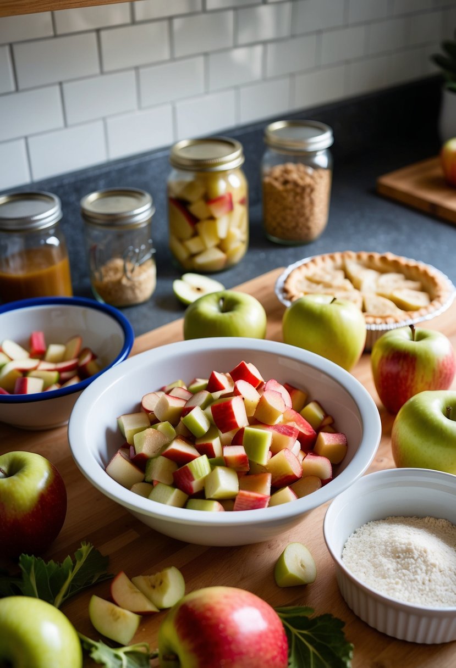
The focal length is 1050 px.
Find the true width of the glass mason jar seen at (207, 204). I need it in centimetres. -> about 9.5 centimetres
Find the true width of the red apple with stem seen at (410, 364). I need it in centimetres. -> about 8.5 centimetres
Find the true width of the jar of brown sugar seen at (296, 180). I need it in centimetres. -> about 8.8 centimetres
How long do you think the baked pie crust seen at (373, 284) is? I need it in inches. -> about 7.5 inches
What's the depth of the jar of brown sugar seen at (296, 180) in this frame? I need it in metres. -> about 1.325 metres
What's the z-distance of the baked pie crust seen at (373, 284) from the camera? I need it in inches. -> about 47.8 inches
